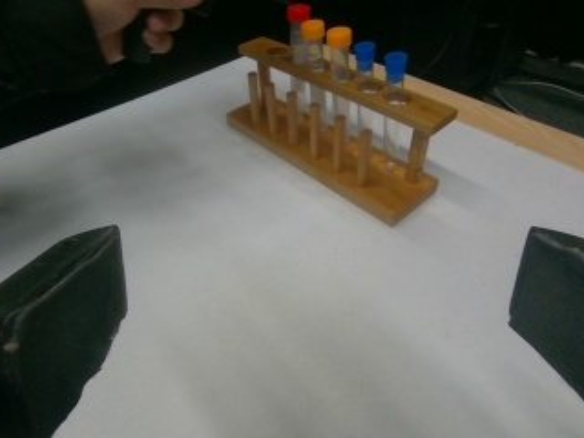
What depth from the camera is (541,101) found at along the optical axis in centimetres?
169.8

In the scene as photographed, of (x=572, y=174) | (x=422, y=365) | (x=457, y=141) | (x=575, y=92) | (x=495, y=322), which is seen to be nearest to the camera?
(x=422, y=365)

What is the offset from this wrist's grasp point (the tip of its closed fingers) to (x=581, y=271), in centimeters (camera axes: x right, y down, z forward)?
(4.6, 0.3, -4.1)

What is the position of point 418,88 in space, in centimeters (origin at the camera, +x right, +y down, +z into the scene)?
(17.8, -18.4, 56.4)

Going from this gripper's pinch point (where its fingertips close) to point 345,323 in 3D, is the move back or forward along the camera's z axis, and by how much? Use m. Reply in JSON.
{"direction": "forward", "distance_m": 0.167}

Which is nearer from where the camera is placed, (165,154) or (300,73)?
(300,73)

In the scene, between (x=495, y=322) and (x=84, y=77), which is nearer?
(x=495, y=322)

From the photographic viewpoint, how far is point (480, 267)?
312mm

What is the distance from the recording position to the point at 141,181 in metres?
0.40

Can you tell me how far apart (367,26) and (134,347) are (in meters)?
1.51

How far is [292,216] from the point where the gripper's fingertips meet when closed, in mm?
245

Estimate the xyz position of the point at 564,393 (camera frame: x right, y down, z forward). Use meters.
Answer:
(0.163, 0.105, 0.243)

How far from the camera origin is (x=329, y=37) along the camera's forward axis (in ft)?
1.10

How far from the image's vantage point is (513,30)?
1.52 m

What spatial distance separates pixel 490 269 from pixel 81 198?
14.70 inches

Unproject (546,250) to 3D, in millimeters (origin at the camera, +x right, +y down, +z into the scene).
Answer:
(49, 6, 78)

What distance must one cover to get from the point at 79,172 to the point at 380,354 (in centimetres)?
35.3

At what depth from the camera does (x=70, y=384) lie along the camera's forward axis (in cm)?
6.5

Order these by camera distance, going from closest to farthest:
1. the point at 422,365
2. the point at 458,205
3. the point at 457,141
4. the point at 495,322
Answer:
the point at 422,365 → the point at 495,322 → the point at 458,205 → the point at 457,141

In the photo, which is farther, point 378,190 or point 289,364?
point 378,190

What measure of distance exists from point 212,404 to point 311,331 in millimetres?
79

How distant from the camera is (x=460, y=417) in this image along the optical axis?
23.3 centimetres

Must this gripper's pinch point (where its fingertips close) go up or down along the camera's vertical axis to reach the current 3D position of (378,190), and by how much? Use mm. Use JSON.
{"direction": "up", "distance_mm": 32}

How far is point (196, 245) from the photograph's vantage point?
335 millimetres

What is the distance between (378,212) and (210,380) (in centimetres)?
19.2

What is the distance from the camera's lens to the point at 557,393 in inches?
9.56

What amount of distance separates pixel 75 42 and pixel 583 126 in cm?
180.4
